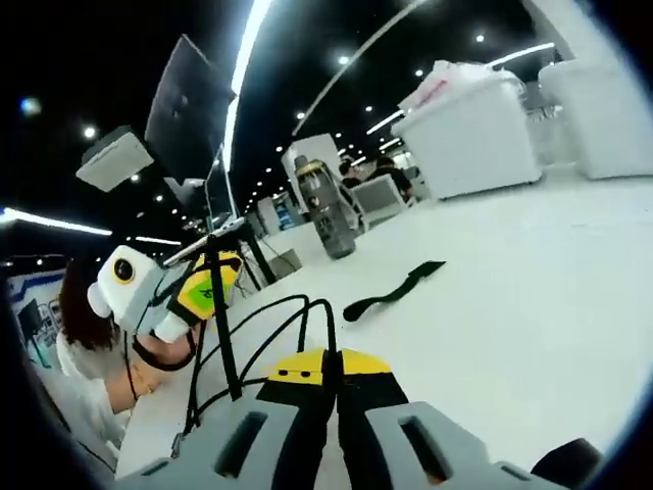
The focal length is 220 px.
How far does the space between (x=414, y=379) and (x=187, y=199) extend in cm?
165.9

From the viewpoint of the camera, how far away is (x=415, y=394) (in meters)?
0.10

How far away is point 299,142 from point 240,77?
10.101ft

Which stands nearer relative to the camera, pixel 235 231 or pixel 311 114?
pixel 235 231

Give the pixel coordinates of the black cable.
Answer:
(278,339)

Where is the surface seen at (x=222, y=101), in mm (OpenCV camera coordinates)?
(-330, -414, 452)

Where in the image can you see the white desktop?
(531,306)

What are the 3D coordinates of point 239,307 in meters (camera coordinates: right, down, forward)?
(-0.214, 0.135, 0.420)

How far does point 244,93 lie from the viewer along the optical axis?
2372 millimetres

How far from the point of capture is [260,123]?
3.39 m

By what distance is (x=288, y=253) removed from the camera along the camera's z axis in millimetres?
1915

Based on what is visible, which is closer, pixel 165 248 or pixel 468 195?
pixel 468 195

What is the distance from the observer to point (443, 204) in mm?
573

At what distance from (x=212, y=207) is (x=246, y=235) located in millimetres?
204

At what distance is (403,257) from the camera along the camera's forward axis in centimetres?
32.8

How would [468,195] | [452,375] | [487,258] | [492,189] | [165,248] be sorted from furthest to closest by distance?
[165,248]
[468,195]
[492,189]
[487,258]
[452,375]

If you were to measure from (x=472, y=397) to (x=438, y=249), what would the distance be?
24.2 cm

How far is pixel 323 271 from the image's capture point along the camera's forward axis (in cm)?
44.4

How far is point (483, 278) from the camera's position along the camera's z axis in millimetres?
178
